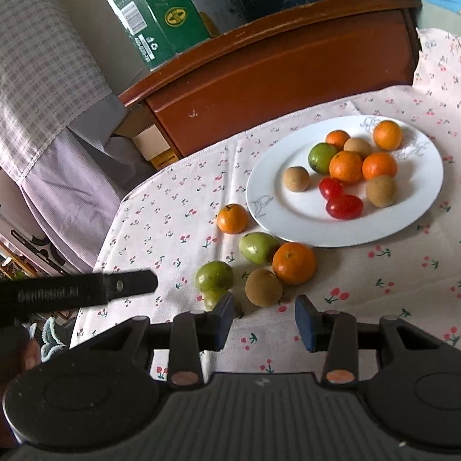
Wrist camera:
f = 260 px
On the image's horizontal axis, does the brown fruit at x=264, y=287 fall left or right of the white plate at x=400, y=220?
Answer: left
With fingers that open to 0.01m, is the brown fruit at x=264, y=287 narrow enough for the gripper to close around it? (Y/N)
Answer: N
